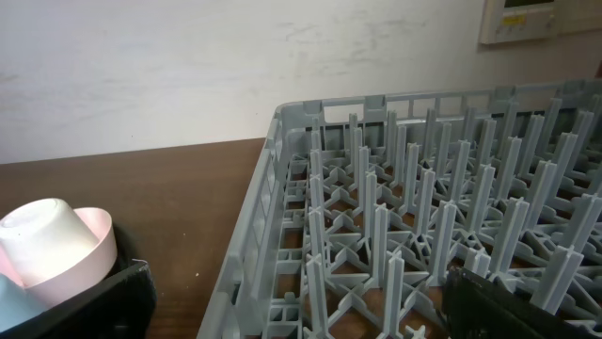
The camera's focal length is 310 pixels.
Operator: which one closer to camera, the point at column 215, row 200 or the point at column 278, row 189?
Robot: the point at column 278, row 189
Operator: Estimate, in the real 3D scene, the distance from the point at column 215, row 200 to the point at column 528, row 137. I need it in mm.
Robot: roughly 430 millimetres
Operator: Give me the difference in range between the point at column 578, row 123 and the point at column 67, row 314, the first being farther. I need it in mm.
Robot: roughly 312 millimetres
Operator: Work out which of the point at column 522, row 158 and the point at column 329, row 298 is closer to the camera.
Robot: the point at column 329, row 298
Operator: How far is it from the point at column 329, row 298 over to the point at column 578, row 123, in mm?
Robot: roughly 377 millimetres
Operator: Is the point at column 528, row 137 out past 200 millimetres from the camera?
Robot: yes
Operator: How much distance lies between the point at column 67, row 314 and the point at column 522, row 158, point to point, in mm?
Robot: roughly 484 millimetres
